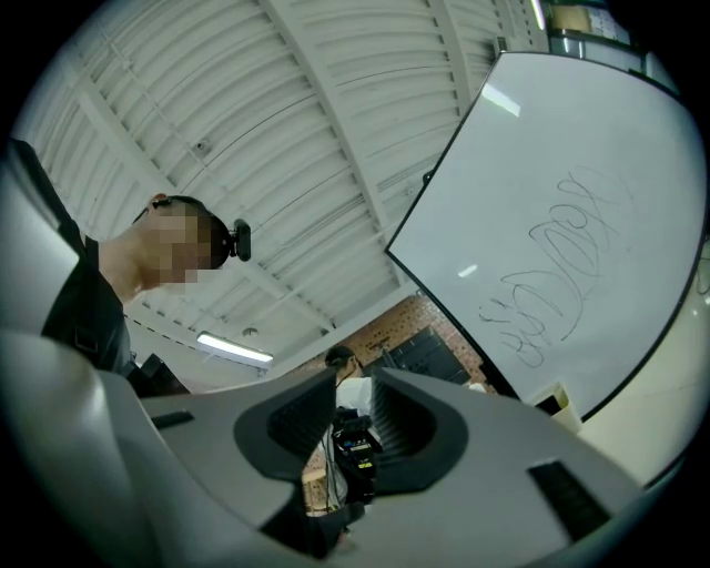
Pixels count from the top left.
Prompt: what depth is point 237,148 at
No need to be exact. Reply in plain English.
Response: Its depth is about 3 ft.

Prompt: How much distance separates the camera from point 201,317? No need to be exact. Reply in plain English.
Response: Approximately 6 ft.

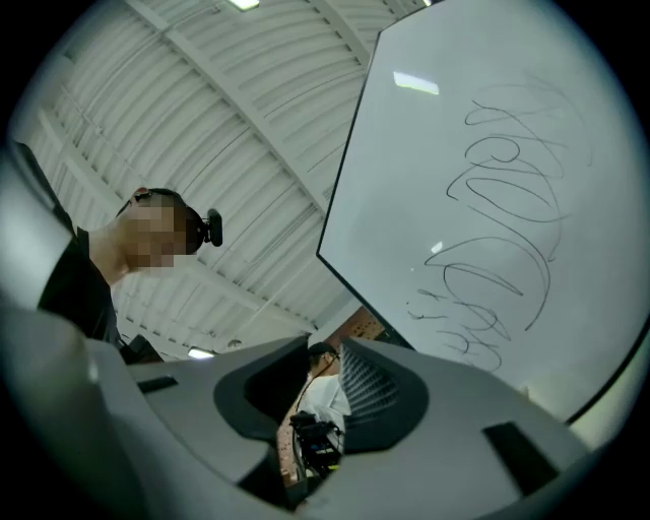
Prompt: what depth is point 301,235 at
No need to be exact. Reply in plain English.
Response: Its depth is about 6 ft.

Prompt: How much distance separates the camera from point 417,151? No need to be exact. Reply in plain English.
Response: Approximately 1 ft.

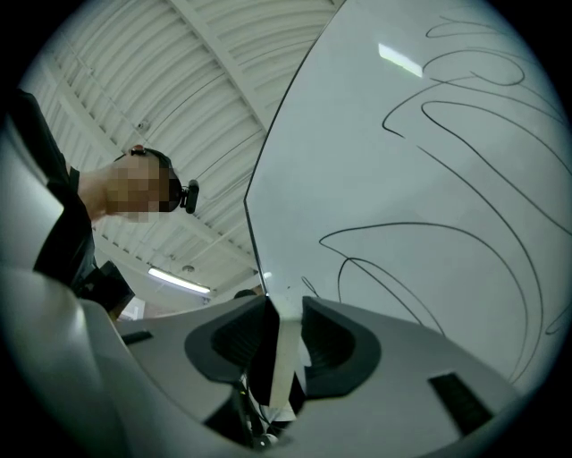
Prompt: what depth is point 178,215 at
No need to be exact. Reply in plain English.
Response: Its depth is about 5 ft.

Prompt: How much distance separates the camera from point 164,226? No need to be exact. Reply in plain English.
Response: Approximately 5 ft.

